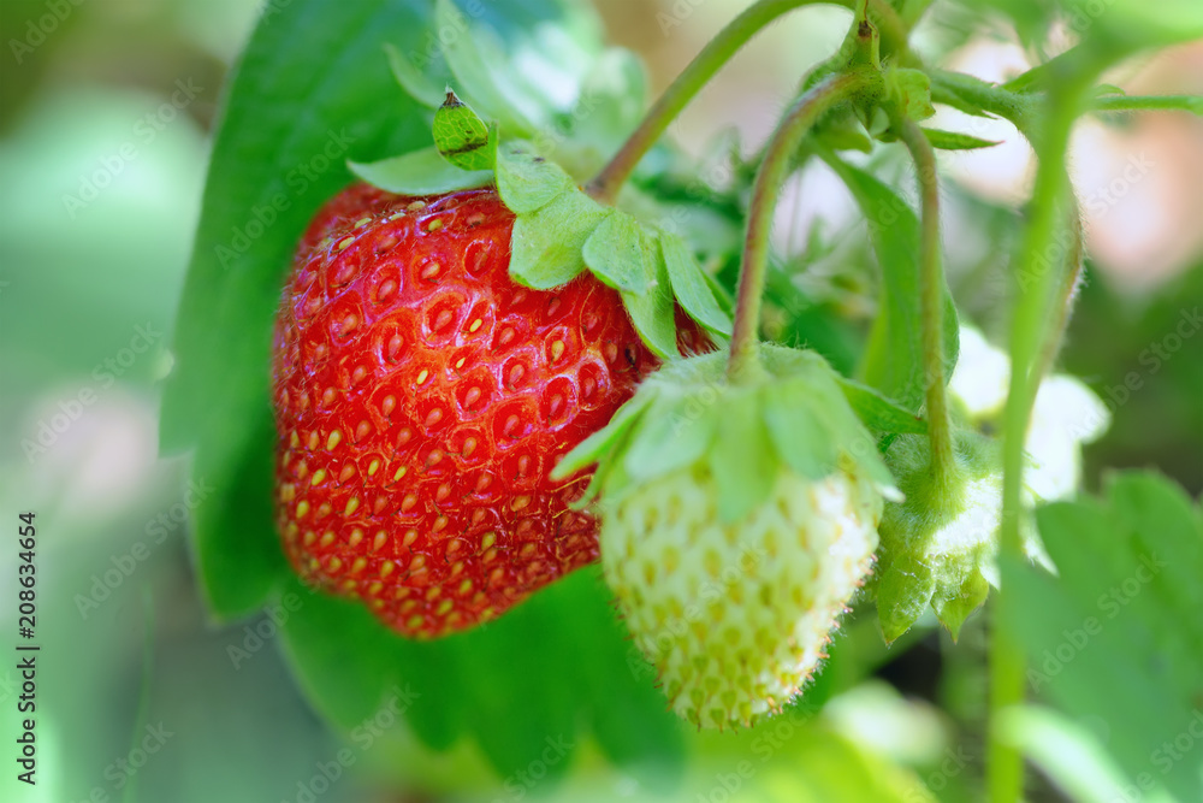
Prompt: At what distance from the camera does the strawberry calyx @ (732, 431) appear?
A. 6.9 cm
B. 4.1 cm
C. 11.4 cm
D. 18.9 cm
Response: C

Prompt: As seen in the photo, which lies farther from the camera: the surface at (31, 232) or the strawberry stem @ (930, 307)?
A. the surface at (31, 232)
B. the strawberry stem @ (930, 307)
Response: A

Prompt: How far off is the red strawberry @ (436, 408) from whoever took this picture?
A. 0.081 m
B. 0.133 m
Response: B

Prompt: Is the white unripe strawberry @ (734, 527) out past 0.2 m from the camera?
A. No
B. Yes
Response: A

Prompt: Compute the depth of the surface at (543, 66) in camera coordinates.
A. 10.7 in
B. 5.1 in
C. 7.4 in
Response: C

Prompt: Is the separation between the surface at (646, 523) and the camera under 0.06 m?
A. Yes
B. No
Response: B

